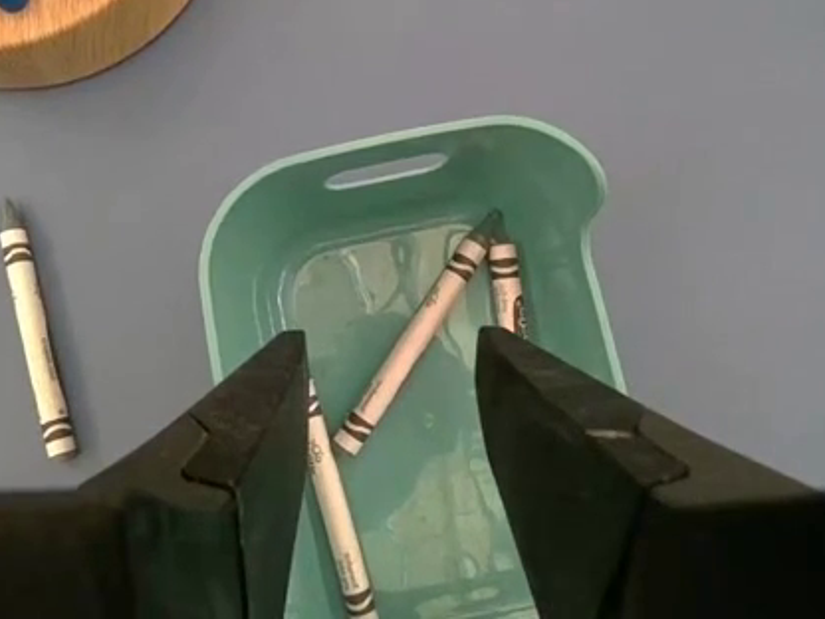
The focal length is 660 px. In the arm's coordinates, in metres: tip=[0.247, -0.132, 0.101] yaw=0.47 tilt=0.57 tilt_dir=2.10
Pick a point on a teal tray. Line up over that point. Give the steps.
Teal tray: at (570, 173)
Going straight down, the gripper lands at: (375, 384)
Offset right in the picture ≈ 0.051 m
Offset up in the picture ≈ 0.055 m
Picture right, in the arm's axes = (cos(yaw), sin(yaw)) = (cos(0.47), sin(0.47)) = (0.892, 0.453)
Picture up, in the arm's axes = (-sin(yaw), cos(yaw)) = (-0.453, 0.892)
Move = offset right * picture right + offset up * picture up = 0.051 * (0.892, 0.453) + 0.055 * (-0.453, 0.892) = (0.021, 0.072) m
Goal = tip + move = (0.247, -0.132) + (0.021, 0.072) = (0.268, -0.060) m
Length of the move = sqrt(0.021^2 + 0.072^2) = 0.075 m
Lined up to begin with (within 0.02 m)? 0.075 >= 0.02, so no
